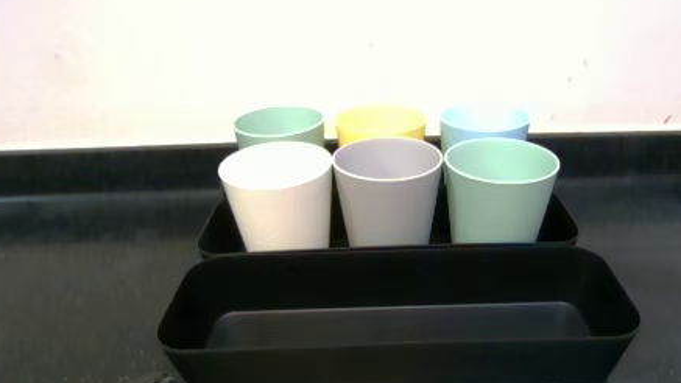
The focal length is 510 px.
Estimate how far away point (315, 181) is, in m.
0.329
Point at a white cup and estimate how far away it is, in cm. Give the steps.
Pixel: (276, 172)
Edges: (227, 198), (329, 194)
Apparent span = √((329 - 227)² + (198 - 194)²) = 102 px
Real span ≈ 6.6 cm
Distance = focal length · real span / apparent span = 510 · 6.6 / 102 = 33.0 cm
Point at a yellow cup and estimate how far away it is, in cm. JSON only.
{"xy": [374, 122], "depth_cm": 40.2}
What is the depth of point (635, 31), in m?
0.434
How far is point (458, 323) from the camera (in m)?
0.323
